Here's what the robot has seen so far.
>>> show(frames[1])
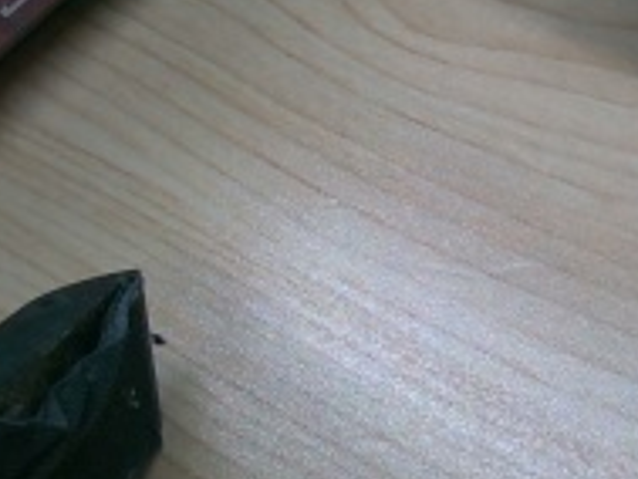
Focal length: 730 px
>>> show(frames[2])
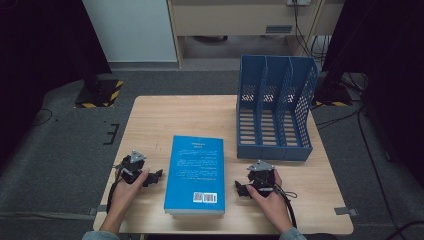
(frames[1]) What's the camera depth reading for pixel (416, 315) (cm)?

10.2

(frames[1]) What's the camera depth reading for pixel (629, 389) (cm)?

9.2

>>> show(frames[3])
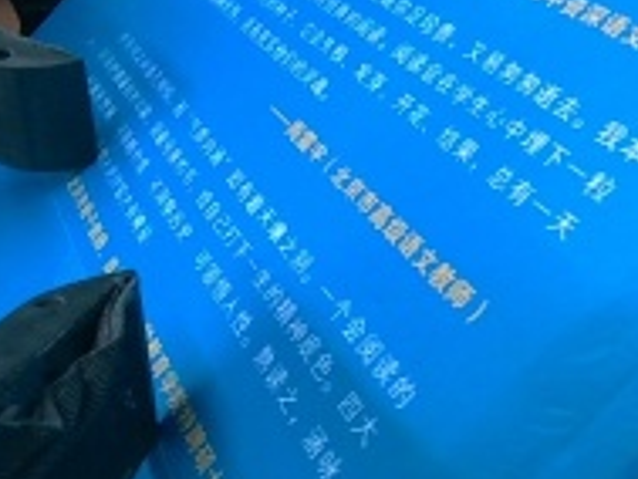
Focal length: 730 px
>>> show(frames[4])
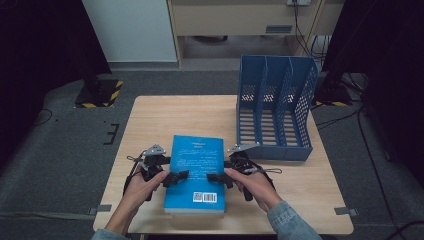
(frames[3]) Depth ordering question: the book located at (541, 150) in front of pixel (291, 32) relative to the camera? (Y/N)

Y

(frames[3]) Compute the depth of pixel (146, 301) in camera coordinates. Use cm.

10.3

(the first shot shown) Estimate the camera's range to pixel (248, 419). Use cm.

10.0

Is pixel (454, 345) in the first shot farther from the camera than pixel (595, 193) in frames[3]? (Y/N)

Y

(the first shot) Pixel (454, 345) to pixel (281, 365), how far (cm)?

2.4

